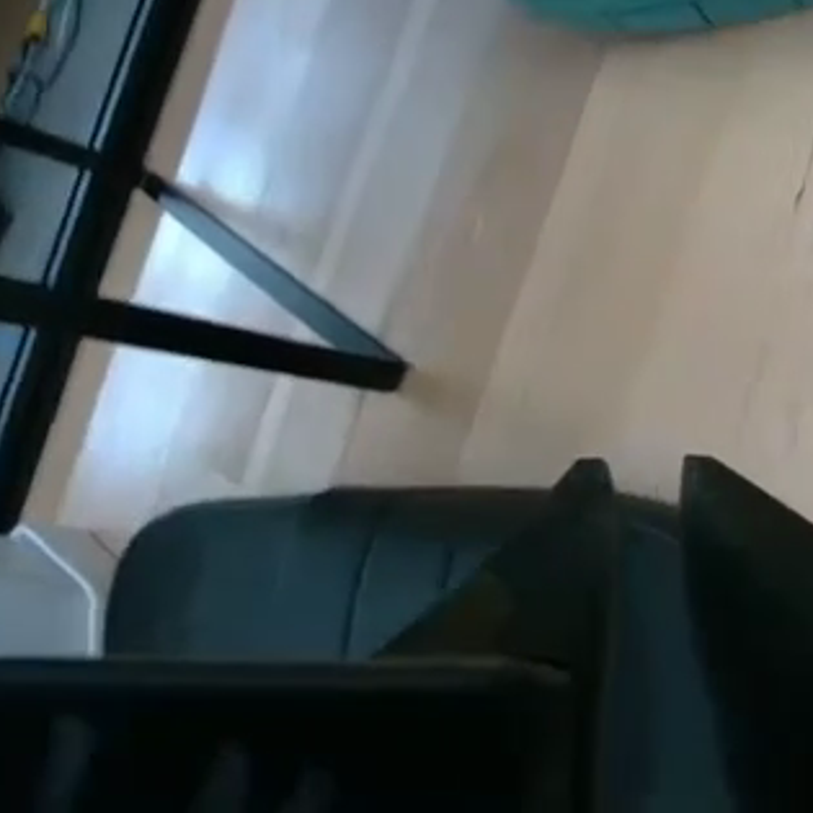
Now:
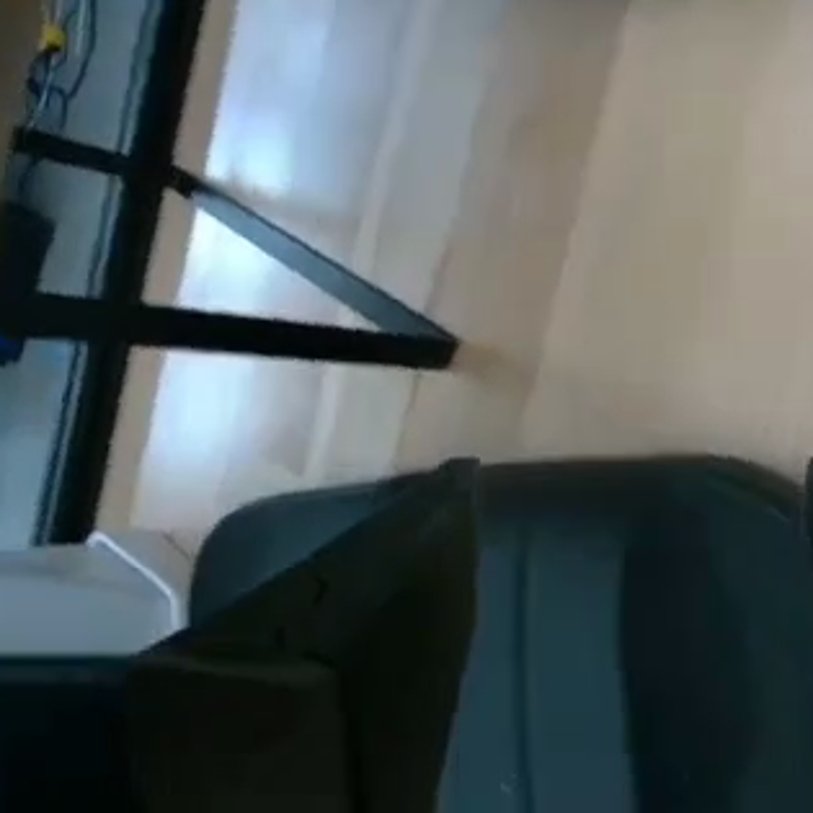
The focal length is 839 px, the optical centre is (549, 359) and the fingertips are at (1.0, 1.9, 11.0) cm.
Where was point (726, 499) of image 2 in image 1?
[643, 536]
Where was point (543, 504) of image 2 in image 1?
[469, 526]
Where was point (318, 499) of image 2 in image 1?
[253, 507]
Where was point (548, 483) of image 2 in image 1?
[479, 507]
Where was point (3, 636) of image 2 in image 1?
out of view
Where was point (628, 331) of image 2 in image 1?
[572, 370]
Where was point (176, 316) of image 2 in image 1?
[130, 312]
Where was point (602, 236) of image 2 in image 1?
[556, 278]
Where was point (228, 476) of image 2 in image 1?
[165, 477]
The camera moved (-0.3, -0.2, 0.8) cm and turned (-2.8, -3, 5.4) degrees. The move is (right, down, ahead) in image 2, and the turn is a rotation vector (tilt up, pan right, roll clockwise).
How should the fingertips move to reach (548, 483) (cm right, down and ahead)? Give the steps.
Same point in image 1: (479, 507)
Lens distortion: small
Corrected for the turn = (479, 507) rotated by (2.8, 3, -5.4) degrees = (536, 469)
Shift in y = 469 - 483 = -14 px
Pixels from centre = 469 - 359 = 110 px
Depth = (focal length · move down - pixels from centre · move ahead) / shift = (839 · (-0.2) - 110 · 0.8) / (-14) = (-167.8 - 88) / (-14) = -255.8 / (-14) = 18.3 cm
Right of the camera = (x - centre x) · depth / focal length = (548 - 549) · 18.3 / 839 = 0.0 cm
Down from the camera = (y - centre y) · depth / focal length = (483 - 359) · 18.3 / 839 = 2.7 cm
Offset = (right, down, depth) - fingertips = (0.0, 2.7, 18.3) - (1.0, 1.9, 11.0) = (-1.0, 0.8, 7.3) cm
Between the fingers? no
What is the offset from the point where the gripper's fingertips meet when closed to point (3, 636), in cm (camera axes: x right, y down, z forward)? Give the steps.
Same point in image 1: out of view, so can't triangulate
Depth ≈ 26.6 cm
Right of the camera ≈ -17.6 cm
Down from the camera ≈ 8.9 cm
Offset = (right, down, depth) - fingertips = (-17.6, 8.9, 26.6) - (1.0, 1.9, 11.0) = (-18.6, 7.0, 15.6) cm
Between the fingers? no
